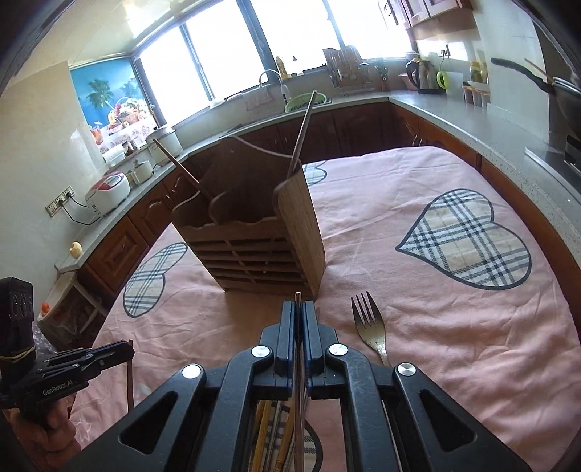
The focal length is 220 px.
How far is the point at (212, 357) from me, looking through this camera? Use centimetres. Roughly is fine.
23
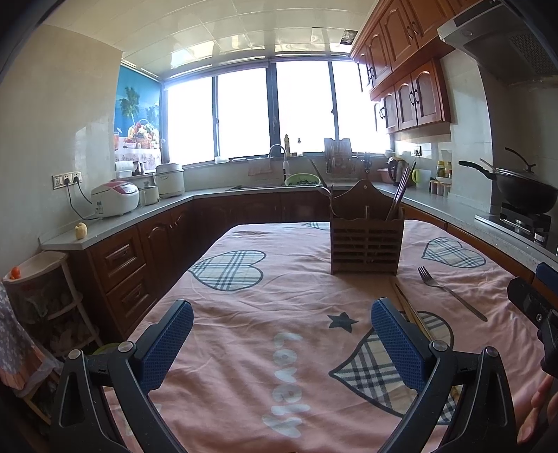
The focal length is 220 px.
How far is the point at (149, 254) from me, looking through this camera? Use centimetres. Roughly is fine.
112
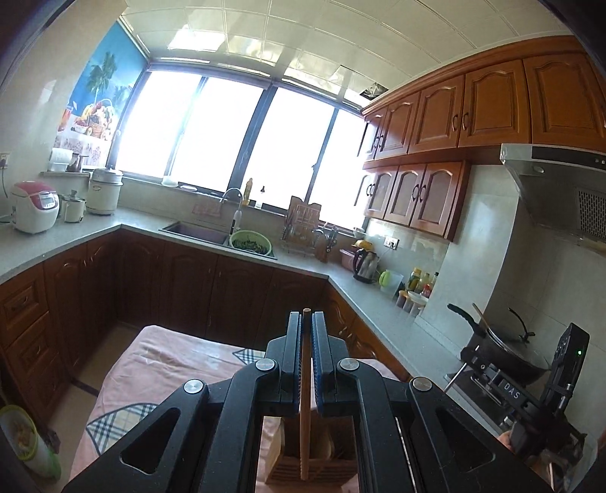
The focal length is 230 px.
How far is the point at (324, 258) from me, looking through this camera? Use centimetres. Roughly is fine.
192
